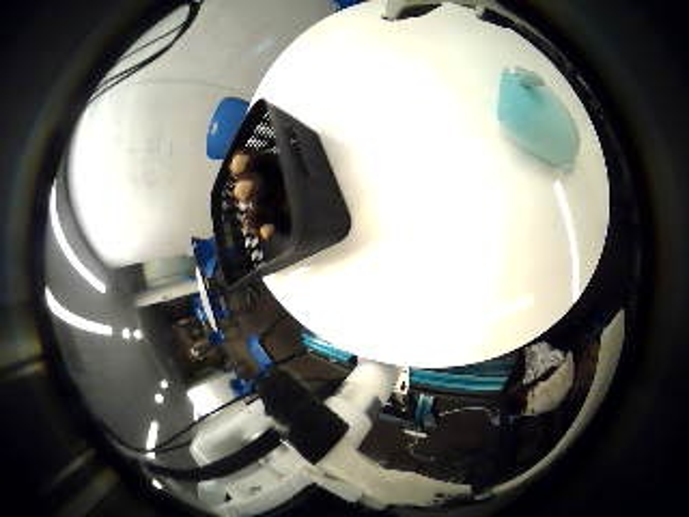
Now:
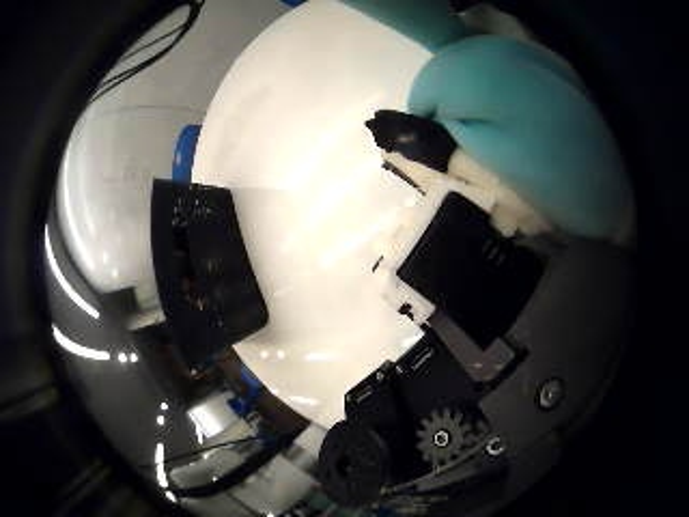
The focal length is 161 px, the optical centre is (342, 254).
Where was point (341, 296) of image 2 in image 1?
[434, 185]
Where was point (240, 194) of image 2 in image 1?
[330, 132]
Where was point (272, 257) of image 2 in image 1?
[368, 170]
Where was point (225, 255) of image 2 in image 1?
[323, 167]
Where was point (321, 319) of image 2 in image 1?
[415, 209]
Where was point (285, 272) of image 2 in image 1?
[382, 179]
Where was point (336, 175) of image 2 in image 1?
[430, 118]
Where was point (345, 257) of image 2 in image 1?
[437, 160]
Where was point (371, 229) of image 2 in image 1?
[453, 145]
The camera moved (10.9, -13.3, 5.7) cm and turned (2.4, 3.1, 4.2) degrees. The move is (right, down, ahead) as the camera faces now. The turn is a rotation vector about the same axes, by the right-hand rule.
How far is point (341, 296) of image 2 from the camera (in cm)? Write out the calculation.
In image 1: (434, 185)
Lens distortion: too large to triangulate
Depth: about 14.6 cm
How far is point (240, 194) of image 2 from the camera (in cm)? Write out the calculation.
In image 1: (330, 132)
Lens distortion: too large to triangulate
Depth: about 22.4 cm
